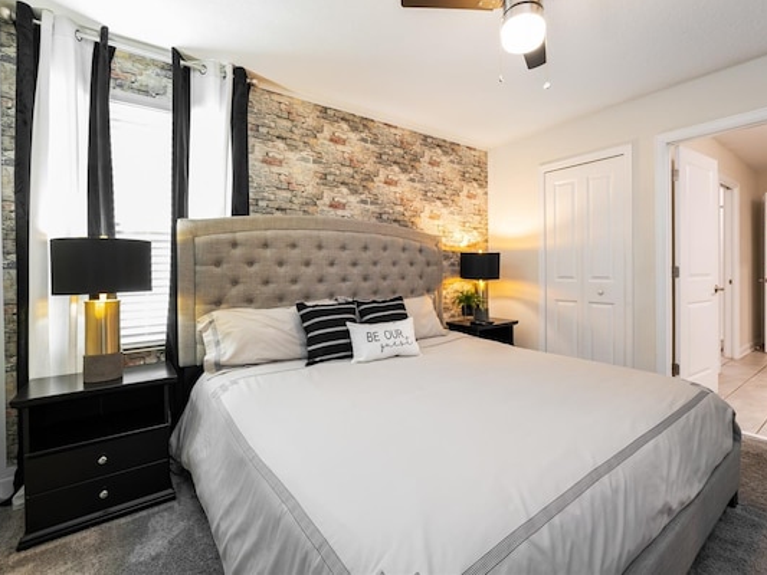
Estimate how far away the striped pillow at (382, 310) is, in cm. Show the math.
Opposite edges: (356, 313), (406, 307)
Actual span ≈ 36.8 cm
Span in the image = √((406 − 356)² + (313 − 307)²) = 50 px
Focal length ≈ 380 px
Distance from the camera = focal length × actual span / span in the image = 380 × 36.8 / 50 = 279.7 cm
